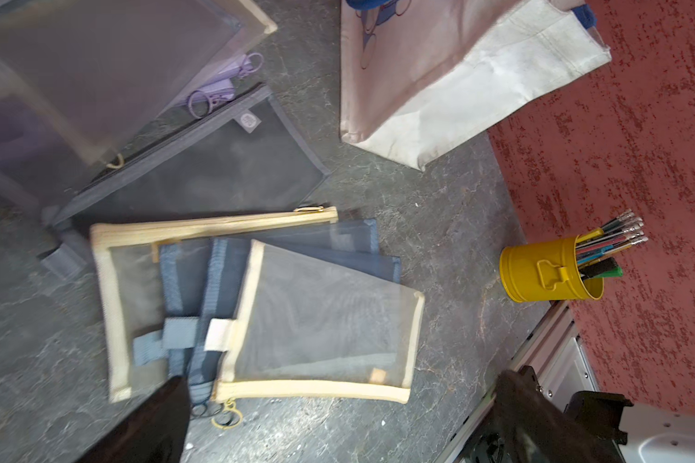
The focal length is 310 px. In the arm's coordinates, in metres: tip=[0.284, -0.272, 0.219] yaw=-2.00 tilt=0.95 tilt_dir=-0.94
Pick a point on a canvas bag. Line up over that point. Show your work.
Canvas bag: pixel (469, 59)
Spot straight below the gripper: (211, 350)
Offset right in the image ≈ 0.160 m
Offset up in the image ≈ 0.228 m
Image right, in the arm's axes = (cos(yaw), sin(yaw)) = (cos(-2.00), sin(-2.00)) = (-0.416, -0.909)
Image up, in the arm's axes = (-sin(yaw), cos(yaw)) = (0.909, -0.416)
Move = offset right × image right + offset up × image up = 0.160 × (-0.416, -0.909) + 0.228 × (0.909, -0.416) = (0.141, -0.240) m
Target = tip + move = (0.284, -0.272) + (0.141, -0.240) = (0.425, -0.512) m
Length of the move = √(0.141² + (-0.240)²) = 0.278 m
Lined up already (within 0.02 m)? 0.278 ≥ 0.02, so no
